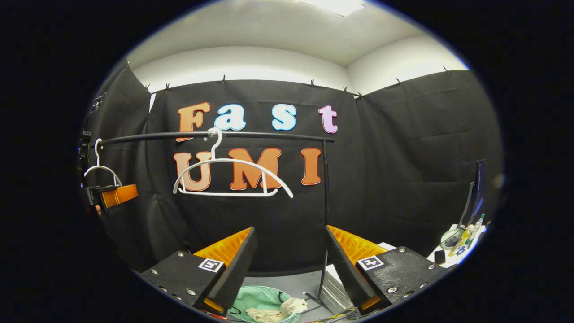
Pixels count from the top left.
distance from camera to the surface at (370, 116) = 1253 millimeters
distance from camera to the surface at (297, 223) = 1086 millimeters
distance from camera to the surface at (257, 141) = 1006 millimeters
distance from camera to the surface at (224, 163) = 941 millimeters
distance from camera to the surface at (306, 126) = 1131 millimeters
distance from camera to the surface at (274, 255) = 1035 millimeters
